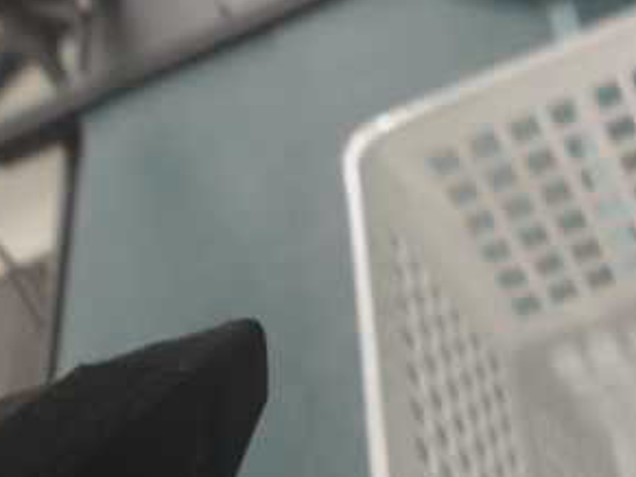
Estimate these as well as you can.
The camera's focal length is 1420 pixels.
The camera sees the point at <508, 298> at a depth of 52.2 centimeters.
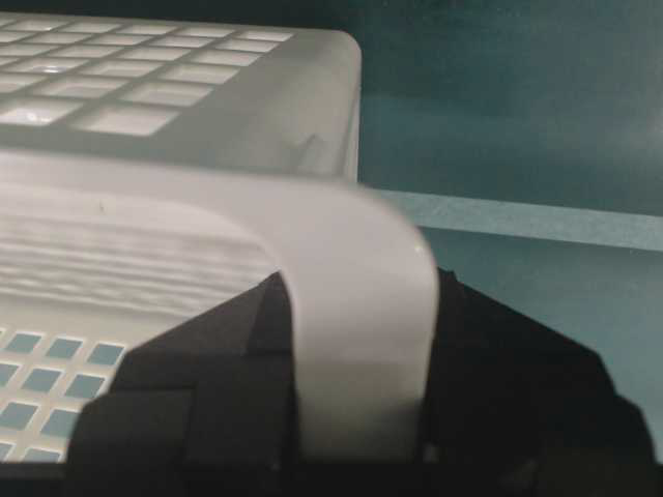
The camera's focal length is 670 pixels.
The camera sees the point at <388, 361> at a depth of 9.2 centimeters.
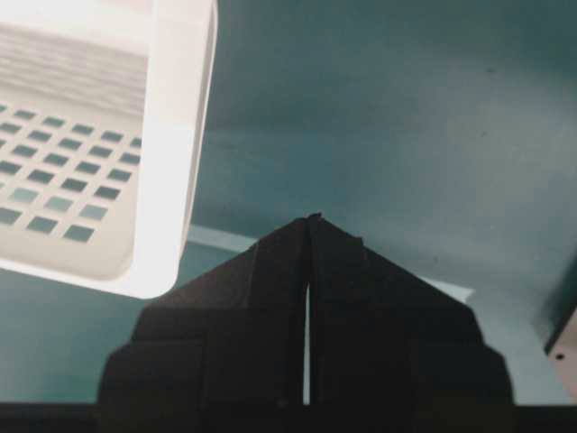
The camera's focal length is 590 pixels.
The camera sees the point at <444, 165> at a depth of 31.1 centimeters.
